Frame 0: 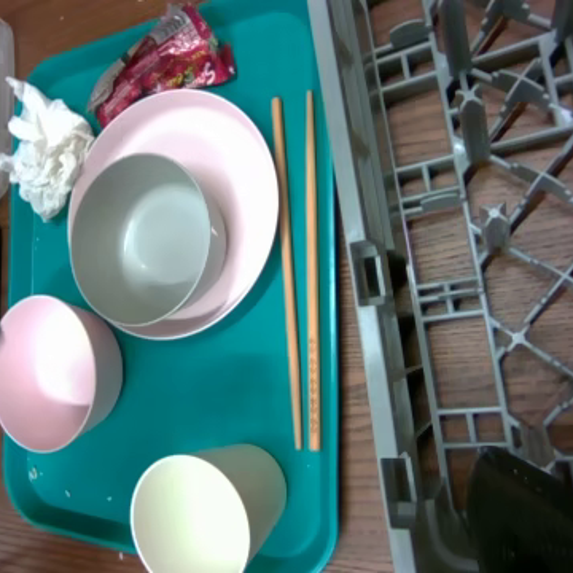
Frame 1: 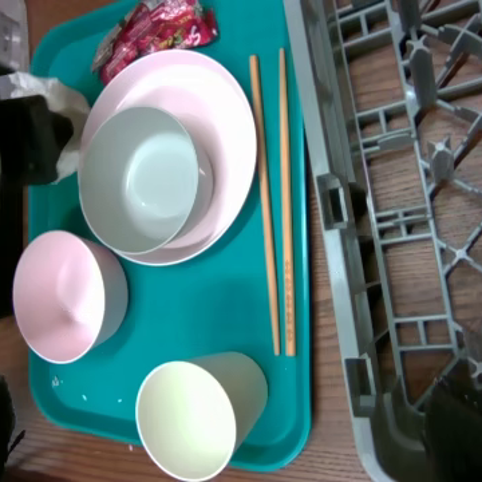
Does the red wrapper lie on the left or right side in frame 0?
left
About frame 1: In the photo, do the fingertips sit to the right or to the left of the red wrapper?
right
